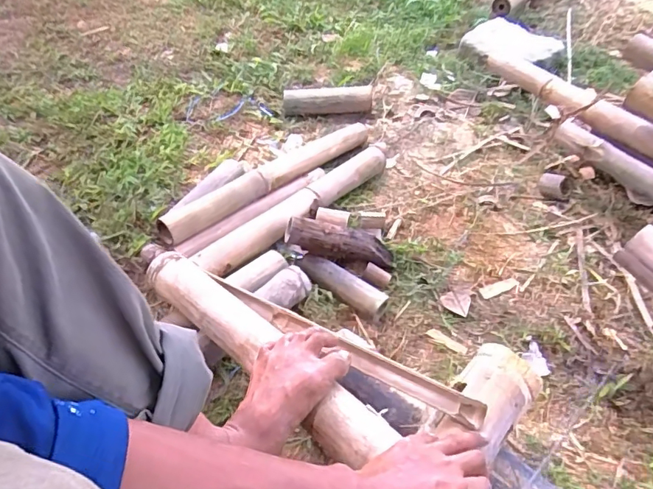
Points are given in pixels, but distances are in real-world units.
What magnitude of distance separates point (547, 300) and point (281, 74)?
3.292 ft

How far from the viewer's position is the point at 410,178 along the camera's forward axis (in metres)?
1.158

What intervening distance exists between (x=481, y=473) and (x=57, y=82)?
1.379 m

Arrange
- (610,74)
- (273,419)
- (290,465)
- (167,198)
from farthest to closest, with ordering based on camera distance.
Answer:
(610,74) > (167,198) > (273,419) > (290,465)

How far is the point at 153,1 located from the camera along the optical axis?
171.9 cm

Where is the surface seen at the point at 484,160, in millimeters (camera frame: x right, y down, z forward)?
(398, -212, 1215)

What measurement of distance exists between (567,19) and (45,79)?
1540 mm

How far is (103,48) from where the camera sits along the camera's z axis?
1469 mm

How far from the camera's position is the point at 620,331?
0.891 meters

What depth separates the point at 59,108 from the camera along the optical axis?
1215 mm

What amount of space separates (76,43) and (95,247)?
1407 millimetres

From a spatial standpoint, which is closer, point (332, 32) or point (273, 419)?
point (273, 419)

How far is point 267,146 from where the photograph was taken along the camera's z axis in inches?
47.83

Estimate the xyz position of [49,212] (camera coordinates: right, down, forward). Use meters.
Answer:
(-0.192, -0.022, 0.336)

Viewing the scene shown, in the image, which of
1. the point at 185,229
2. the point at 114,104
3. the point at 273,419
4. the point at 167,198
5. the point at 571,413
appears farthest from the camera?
the point at 114,104

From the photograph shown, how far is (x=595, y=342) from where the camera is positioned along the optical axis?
2.849 ft

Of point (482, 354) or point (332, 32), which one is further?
point (332, 32)

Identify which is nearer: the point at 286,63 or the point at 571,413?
the point at 571,413

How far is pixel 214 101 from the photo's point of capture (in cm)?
130.6

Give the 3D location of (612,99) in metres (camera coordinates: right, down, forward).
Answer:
(0.627, -0.317, 1.058)

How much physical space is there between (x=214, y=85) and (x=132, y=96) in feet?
0.731

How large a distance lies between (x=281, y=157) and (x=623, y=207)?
31.75 inches

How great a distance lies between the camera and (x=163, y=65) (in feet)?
4.677
